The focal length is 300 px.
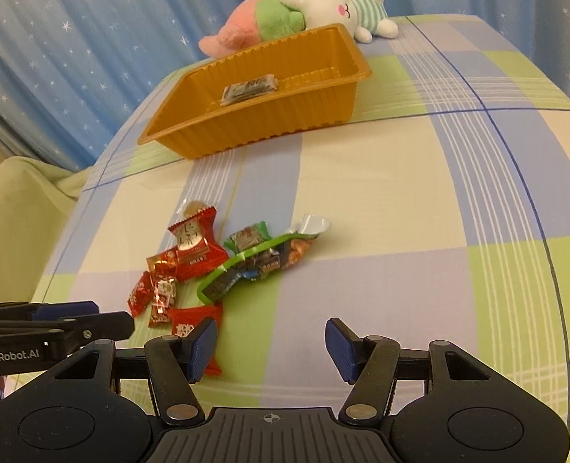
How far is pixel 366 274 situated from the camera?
21.9 cm

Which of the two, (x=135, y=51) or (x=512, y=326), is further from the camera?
(x=135, y=51)

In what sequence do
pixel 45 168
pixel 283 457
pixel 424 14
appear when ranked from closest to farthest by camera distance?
pixel 283 457 → pixel 424 14 → pixel 45 168

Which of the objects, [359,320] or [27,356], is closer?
[27,356]

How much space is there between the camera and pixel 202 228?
10.59 inches

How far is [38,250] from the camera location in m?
0.98

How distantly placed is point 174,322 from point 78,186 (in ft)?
3.75

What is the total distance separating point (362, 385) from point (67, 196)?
1.40m

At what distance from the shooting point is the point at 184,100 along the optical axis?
0.42 metres

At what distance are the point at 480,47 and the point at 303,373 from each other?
0.54 meters

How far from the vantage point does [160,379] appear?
0.07m

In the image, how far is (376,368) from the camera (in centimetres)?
7.4

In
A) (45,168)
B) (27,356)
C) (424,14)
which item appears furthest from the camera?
(45,168)

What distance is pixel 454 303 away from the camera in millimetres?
182

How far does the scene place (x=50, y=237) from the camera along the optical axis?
1.04 m

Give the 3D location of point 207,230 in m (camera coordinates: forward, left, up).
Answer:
(0.277, 0.072, 0.002)

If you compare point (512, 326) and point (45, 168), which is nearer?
point (512, 326)

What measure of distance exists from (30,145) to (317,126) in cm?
136.4

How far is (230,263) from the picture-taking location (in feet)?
0.72

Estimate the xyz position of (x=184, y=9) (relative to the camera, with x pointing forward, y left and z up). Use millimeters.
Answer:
(608, 252, 587)

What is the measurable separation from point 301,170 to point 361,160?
0.06m

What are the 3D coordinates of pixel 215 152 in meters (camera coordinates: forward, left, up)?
(0.369, 0.087, 0.101)

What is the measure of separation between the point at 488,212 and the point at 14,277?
1.42 m
